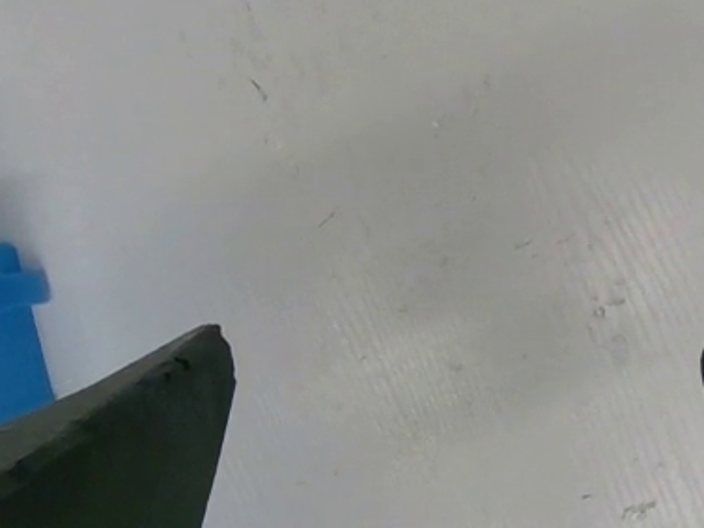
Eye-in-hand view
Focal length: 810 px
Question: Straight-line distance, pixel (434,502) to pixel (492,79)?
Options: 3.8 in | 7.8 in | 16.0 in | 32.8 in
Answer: 7.8 in

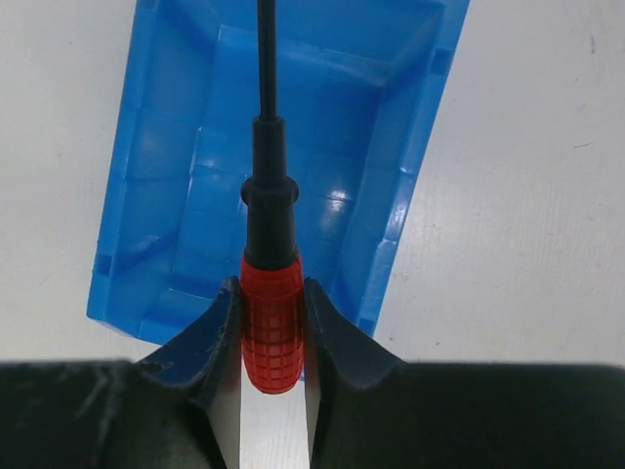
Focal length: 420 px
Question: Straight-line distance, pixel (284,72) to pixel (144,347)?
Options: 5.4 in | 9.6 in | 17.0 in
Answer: 9.6 in

